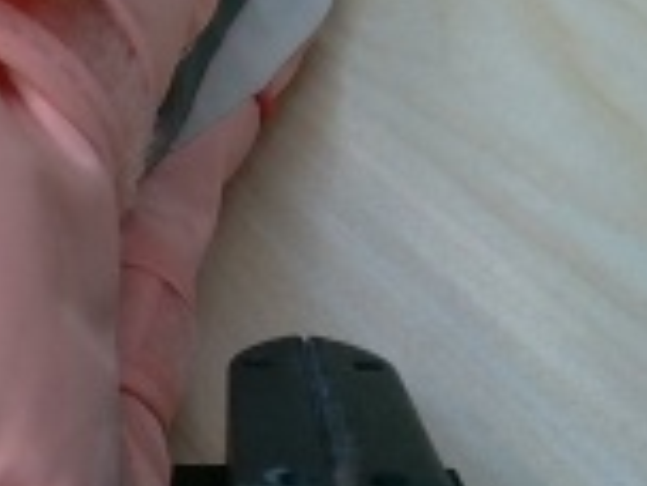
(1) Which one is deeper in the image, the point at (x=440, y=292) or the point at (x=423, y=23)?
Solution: The point at (x=423, y=23)
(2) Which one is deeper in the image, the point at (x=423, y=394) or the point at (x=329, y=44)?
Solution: The point at (x=329, y=44)
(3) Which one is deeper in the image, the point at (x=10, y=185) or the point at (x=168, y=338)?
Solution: The point at (x=168, y=338)
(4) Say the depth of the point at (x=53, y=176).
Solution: 8.7 cm
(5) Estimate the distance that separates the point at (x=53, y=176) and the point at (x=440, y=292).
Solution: 7.8 cm
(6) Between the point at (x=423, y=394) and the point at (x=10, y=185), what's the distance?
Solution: 7.8 cm
